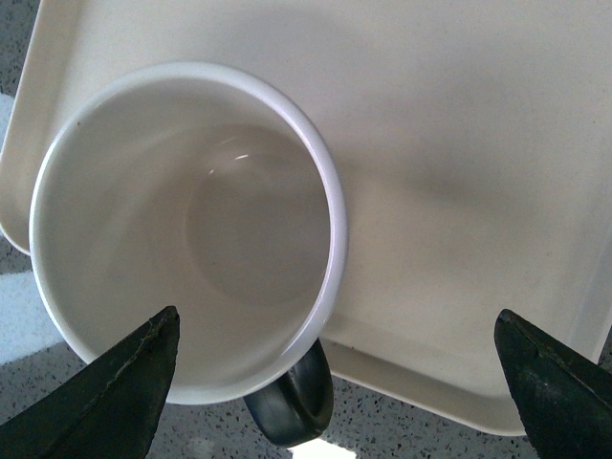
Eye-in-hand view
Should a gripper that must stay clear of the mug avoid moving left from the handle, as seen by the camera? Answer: yes
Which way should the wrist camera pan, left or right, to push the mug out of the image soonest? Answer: right
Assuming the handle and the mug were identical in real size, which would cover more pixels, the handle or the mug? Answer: the handle
